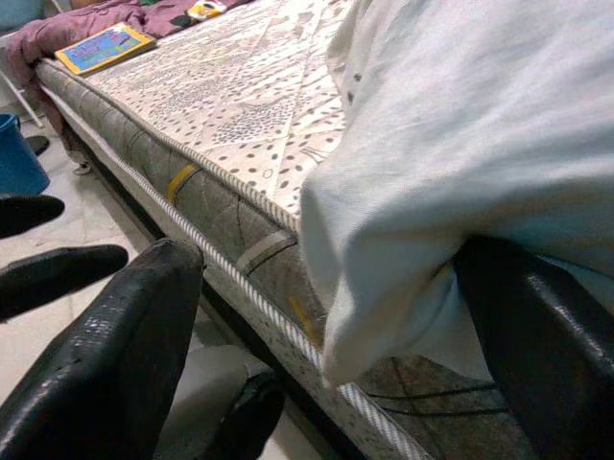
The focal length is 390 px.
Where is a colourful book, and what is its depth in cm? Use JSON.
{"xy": [101, 48], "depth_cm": 87.1}
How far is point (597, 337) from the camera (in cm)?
6.0
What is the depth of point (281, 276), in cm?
23.7
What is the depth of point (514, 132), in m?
0.078
